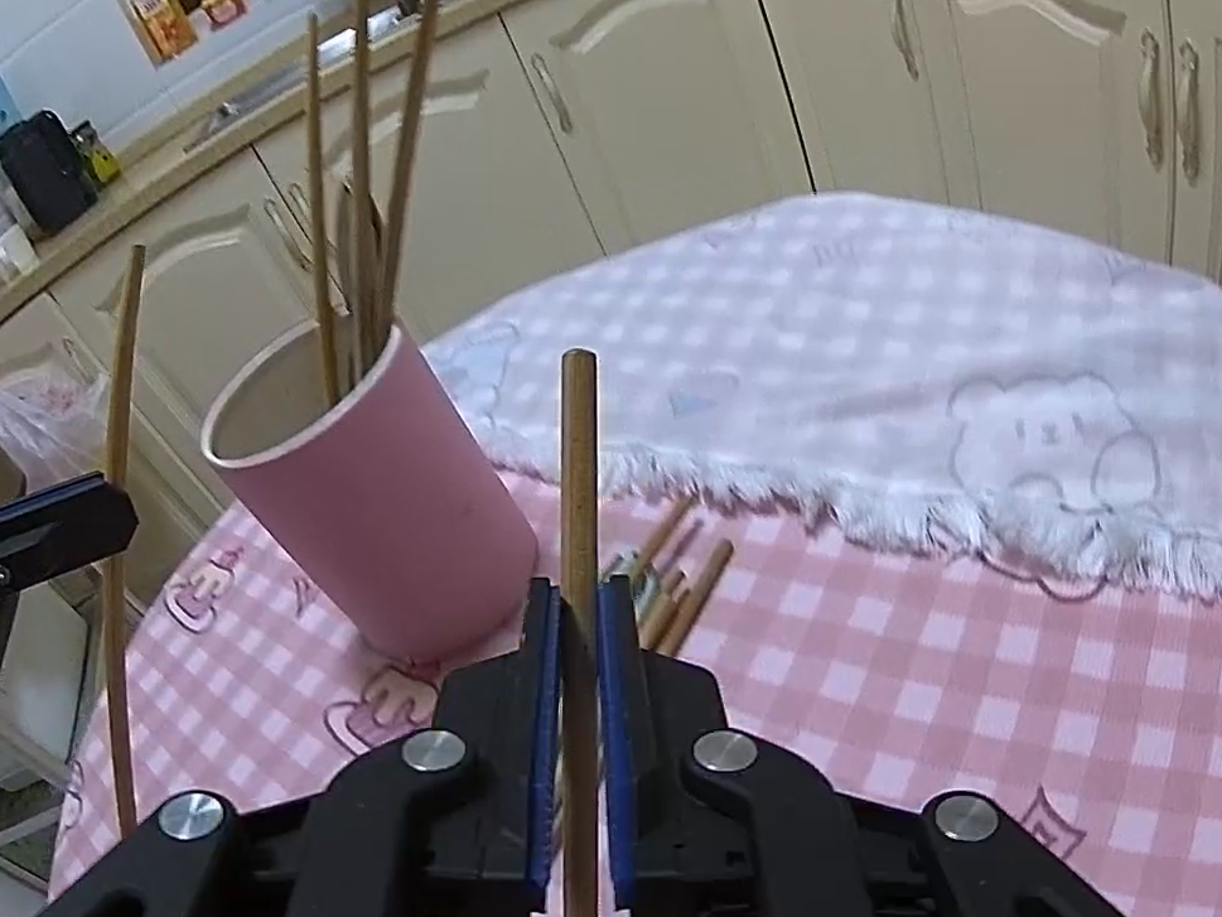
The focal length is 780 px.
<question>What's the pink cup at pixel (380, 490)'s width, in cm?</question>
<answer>7.4 centimeters</answer>
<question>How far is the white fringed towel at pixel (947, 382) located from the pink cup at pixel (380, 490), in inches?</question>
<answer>8.3 inches</answer>
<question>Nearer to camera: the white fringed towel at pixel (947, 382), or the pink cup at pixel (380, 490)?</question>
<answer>the pink cup</answer>
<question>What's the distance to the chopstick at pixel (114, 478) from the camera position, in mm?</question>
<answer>174 millimeters</answer>
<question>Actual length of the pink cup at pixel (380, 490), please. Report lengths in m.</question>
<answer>0.135 meters</answer>
